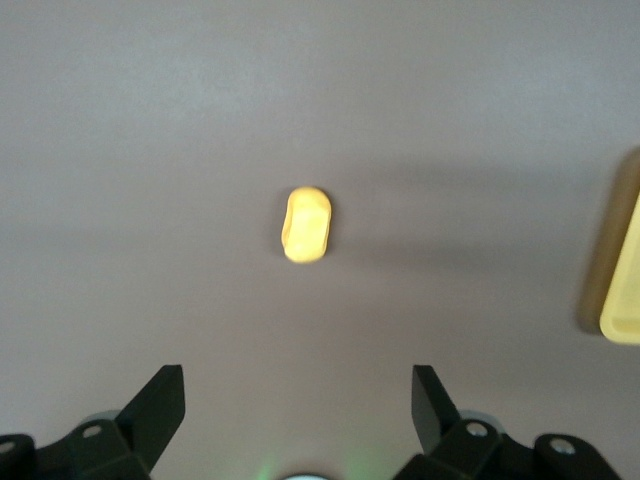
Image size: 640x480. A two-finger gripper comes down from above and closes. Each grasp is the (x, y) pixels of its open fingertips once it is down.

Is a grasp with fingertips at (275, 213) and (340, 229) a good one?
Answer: Yes

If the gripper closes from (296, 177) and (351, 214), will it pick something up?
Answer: No

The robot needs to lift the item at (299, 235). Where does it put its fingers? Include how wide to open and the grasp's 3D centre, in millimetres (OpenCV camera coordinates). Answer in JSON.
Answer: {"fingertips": [[276, 219], [337, 227]], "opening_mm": 74, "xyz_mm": [-19, -25, 468]}

